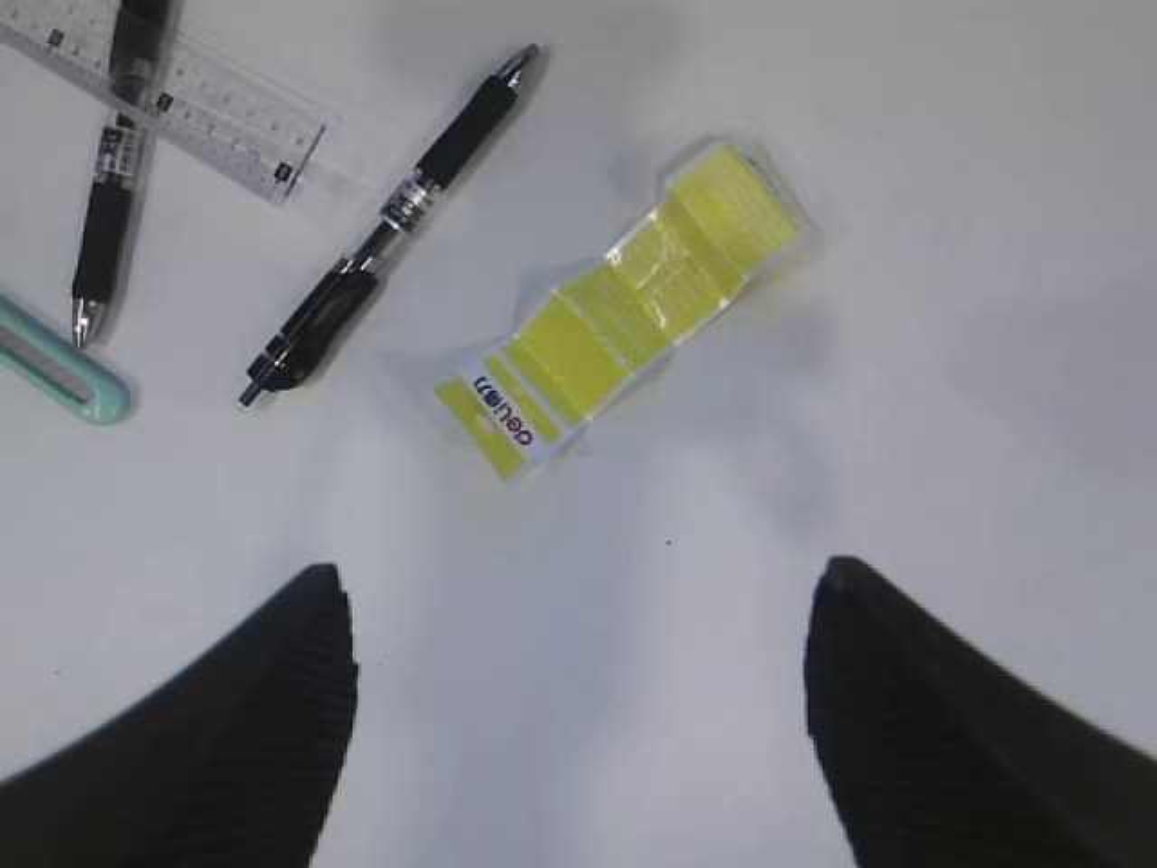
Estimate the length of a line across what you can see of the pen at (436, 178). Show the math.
Real span ≈ 13.9 cm
Edges: (265, 391), (538, 53)
Span in pixels = √((538 - 265)² + (391 - 53)²) = 434 px
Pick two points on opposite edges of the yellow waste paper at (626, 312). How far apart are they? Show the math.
Real span ≈ 3.5 cm
Edges: (590, 271), (665, 355)
Span in pixels = √((665 - 590)² + (355 - 271)²) = 113 px
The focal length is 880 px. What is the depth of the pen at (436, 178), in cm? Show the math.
Distance from the camera = focal length × real span / span in pixels = 880 × 13.9 / 434 = 28.2 cm
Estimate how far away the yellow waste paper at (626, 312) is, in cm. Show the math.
Distance from the camera = focal length × real span / span in pixels = 880 × 3.5 / 113 = 27.3 cm
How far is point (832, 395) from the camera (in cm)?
27.7
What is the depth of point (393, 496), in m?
0.29
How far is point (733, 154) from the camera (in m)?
0.26
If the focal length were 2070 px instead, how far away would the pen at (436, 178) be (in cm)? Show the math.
Distance from the camera = focal length × real span / span in pixels = 2070 × 13.9 / 434 = 66.3 cm
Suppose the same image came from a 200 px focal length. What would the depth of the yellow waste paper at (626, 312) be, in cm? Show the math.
Distance from the camera = focal length × real span / span in pixels = 200 × 3.5 / 113 = 6.2 cm
